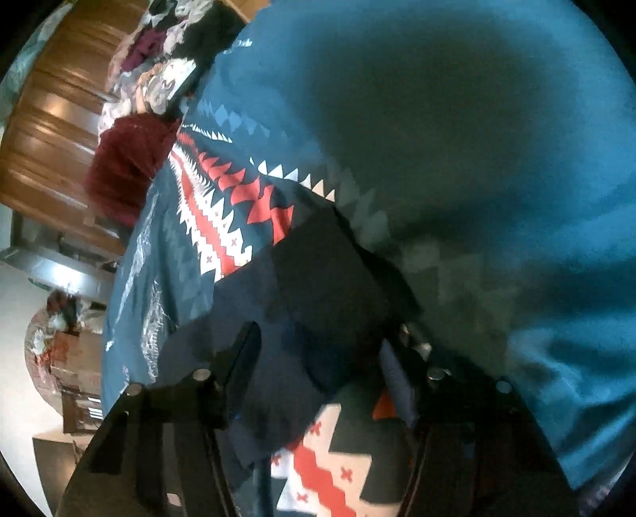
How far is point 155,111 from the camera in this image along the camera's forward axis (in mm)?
881

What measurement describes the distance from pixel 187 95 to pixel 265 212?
1089 millimetres

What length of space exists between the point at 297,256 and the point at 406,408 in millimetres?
98

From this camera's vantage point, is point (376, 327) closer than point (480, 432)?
No

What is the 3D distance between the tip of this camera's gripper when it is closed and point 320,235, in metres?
0.053

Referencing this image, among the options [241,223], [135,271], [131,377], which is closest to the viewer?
[241,223]

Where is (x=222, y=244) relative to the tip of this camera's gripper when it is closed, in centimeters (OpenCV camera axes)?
(-8.7, -5.5, 8.4)

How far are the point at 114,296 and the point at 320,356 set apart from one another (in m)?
1.195

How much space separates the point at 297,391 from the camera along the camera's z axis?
117mm

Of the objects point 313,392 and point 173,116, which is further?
point 173,116

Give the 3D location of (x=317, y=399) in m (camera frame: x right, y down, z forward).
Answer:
(0.000, 0.068, 0.111)

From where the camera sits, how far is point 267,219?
0.572ft

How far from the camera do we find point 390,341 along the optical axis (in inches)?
3.75

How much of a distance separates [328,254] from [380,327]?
4.7cm

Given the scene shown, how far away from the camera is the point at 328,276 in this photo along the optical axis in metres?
0.125

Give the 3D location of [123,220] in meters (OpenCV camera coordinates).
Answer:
(-1.140, -0.264, 1.097)

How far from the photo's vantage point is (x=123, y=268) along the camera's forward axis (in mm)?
824

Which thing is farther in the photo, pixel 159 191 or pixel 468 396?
pixel 159 191

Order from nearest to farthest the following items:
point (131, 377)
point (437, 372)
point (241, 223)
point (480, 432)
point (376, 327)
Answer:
point (480, 432) < point (437, 372) < point (376, 327) < point (241, 223) < point (131, 377)

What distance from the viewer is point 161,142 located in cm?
92.1

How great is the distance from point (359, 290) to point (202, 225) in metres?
0.210

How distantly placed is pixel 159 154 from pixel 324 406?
1.293 m

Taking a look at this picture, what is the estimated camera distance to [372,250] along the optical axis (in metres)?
0.127

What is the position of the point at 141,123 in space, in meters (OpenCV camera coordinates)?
(-0.900, -0.726, 0.854)

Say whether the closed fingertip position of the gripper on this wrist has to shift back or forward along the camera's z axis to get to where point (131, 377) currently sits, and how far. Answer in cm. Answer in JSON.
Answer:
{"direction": "forward", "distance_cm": 29.9}

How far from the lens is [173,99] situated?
2.695 ft

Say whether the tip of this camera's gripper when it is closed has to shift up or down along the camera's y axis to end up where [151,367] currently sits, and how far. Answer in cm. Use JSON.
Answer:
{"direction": "down", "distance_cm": 11.9}
